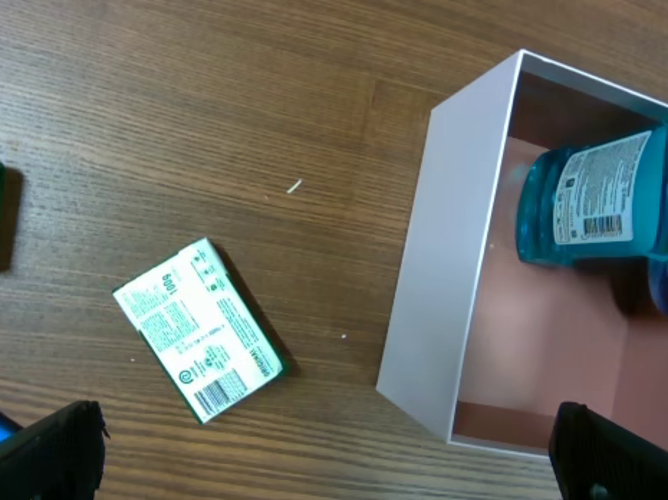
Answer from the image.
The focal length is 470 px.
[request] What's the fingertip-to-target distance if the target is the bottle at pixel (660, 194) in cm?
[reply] 21.1 cm
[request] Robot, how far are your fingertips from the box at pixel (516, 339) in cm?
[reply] 26.5 cm
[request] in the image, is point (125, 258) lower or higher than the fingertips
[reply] higher
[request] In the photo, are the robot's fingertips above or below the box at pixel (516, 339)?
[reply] below
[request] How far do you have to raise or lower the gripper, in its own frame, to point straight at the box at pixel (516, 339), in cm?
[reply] 12.1 cm down
